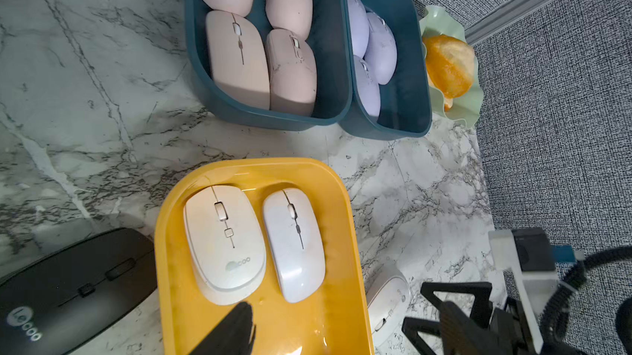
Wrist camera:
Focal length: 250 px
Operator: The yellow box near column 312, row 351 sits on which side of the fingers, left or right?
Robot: left
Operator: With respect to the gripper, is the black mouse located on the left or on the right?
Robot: left
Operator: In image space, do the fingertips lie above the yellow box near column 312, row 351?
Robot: yes
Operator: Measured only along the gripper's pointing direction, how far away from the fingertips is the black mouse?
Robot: 34 mm
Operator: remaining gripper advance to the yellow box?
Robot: 98 mm
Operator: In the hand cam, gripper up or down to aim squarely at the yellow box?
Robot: down
